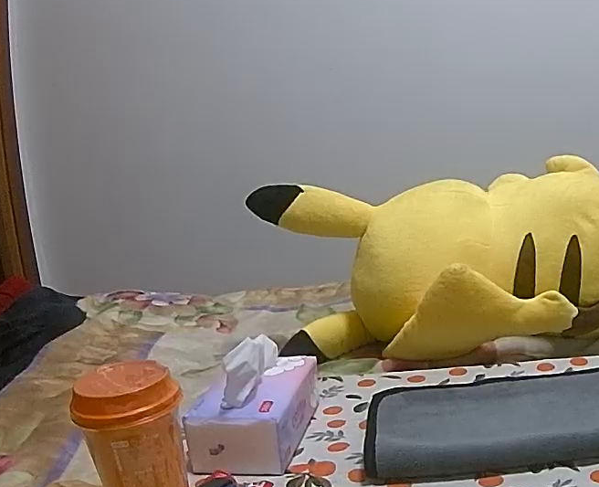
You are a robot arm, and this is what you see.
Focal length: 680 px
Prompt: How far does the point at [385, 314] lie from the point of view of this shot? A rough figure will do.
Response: Roughly 0.87m from the viewpoint.

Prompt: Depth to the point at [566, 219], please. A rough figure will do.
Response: It's about 0.83m away.

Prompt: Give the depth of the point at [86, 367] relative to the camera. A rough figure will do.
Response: Estimated at 0.90m.

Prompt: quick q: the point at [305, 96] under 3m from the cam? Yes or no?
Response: Yes

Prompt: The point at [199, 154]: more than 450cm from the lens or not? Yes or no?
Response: No

